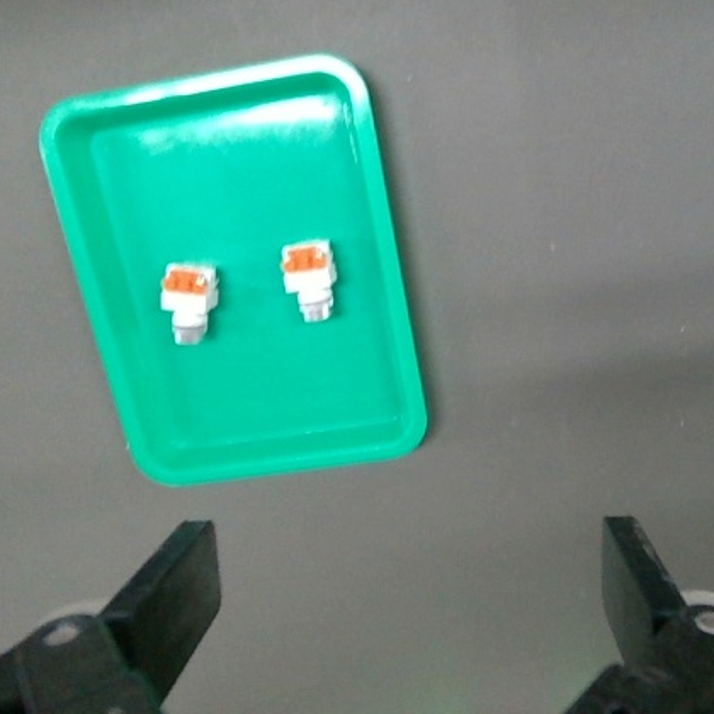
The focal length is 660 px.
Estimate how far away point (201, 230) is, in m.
0.552
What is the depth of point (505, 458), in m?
0.593
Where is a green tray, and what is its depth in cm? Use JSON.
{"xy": [220, 169], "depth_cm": 53.9}
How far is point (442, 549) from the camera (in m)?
0.618
